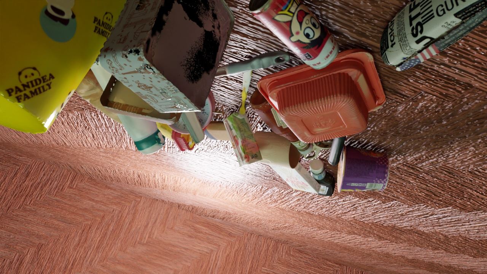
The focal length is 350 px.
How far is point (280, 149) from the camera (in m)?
0.819
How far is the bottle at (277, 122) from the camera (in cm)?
72.9
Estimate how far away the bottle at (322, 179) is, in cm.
100.0
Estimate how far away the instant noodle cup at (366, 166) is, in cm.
78.7
